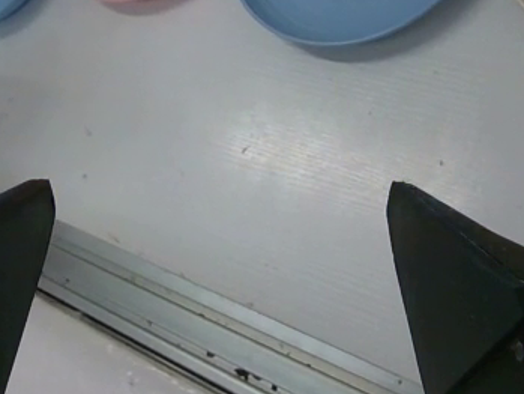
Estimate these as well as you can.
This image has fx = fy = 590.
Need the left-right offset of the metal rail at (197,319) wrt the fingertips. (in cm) Left by 2.7 cm.
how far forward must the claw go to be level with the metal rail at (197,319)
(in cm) ~9.0 cm.
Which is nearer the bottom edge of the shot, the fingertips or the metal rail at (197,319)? The metal rail at (197,319).
